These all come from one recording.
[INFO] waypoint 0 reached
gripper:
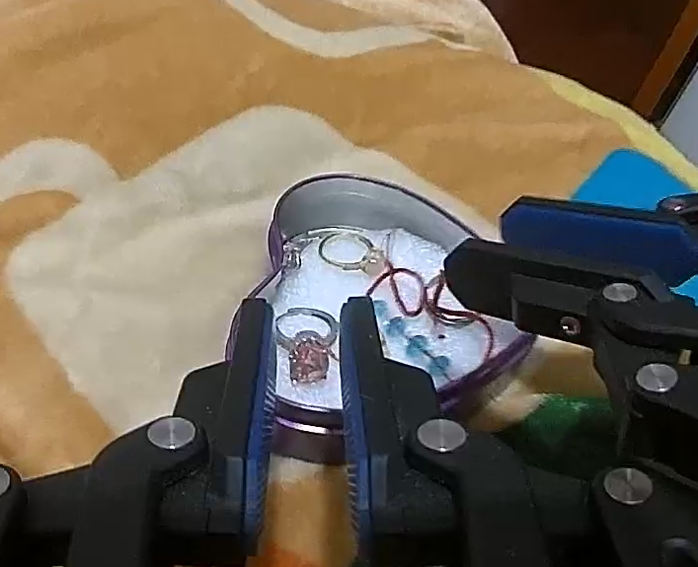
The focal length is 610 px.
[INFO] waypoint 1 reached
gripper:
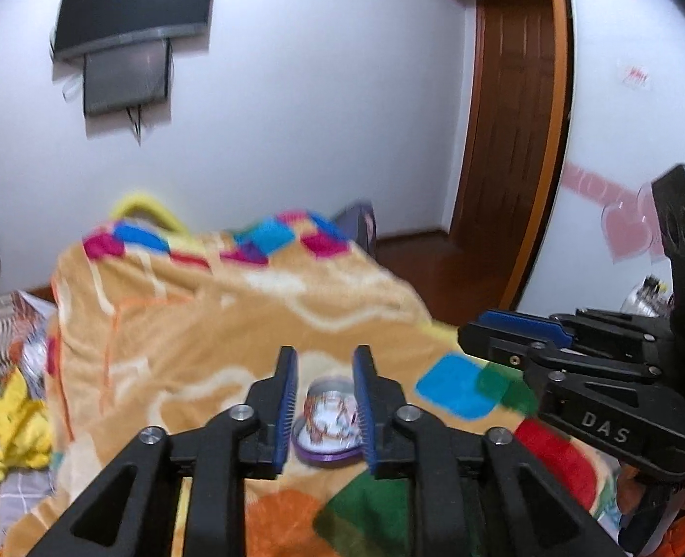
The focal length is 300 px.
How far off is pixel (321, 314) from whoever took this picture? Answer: 0.443 metres.
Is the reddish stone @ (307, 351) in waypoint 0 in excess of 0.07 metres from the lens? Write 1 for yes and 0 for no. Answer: 1
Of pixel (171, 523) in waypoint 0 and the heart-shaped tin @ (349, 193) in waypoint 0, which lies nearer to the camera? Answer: Pixel (171, 523) in waypoint 0.
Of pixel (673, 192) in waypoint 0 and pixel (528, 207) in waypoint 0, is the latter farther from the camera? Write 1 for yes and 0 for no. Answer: 0
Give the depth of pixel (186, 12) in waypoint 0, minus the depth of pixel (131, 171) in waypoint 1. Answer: -0.787 metres.
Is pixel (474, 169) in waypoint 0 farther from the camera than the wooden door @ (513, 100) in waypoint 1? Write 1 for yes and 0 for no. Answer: 0
